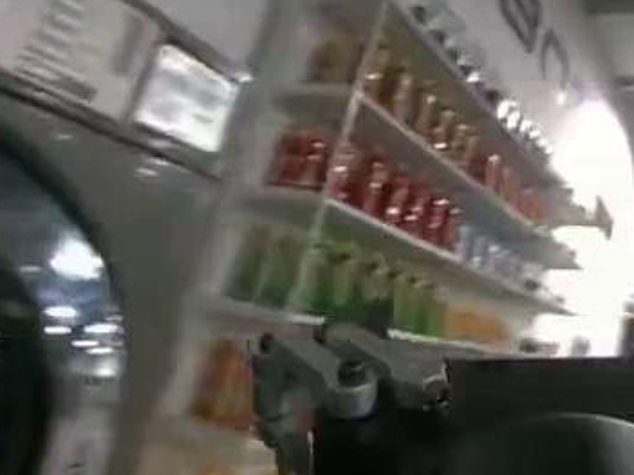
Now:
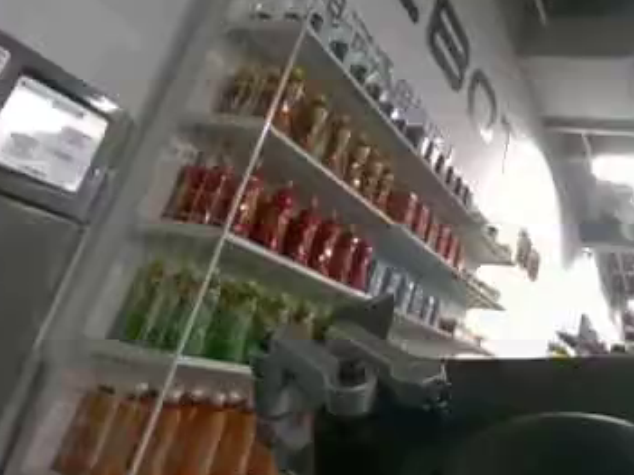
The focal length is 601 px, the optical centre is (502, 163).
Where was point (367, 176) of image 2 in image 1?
[450, 139]
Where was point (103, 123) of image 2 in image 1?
[231, 87]
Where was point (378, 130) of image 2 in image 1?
[458, 94]
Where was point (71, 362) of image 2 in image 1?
[198, 316]
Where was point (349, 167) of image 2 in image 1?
[432, 131]
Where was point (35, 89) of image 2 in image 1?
[175, 57]
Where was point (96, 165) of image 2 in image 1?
[228, 126]
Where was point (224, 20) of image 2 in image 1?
out of view
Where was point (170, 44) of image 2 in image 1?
[261, 18]
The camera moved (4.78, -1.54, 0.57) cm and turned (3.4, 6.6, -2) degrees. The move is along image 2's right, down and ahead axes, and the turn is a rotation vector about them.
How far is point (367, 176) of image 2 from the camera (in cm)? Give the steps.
Match in image 1: (450, 139)
Lens distortion: small
With the camera's turn undone = (450, 139) rotated by (-3.4, -6.6, 2) degrees = (380, 172)
Shift in x = 380 - 367 = 13 px
Pixels from centre = 380 - 502 = -122 px
Depth = (focal length * move right - pixels from centre * move ahead) / shift = (601 * 4.78 - (-122) * 0.57) / 13 = (2872.78 - (-69.54)) / 13 = 2942.32 / 13 = 226.3 cm
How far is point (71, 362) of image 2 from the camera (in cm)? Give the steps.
Match in image 1: (198, 316)
Lens distortion: too large to triangulate
Depth by eye ≈ 141.3 cm
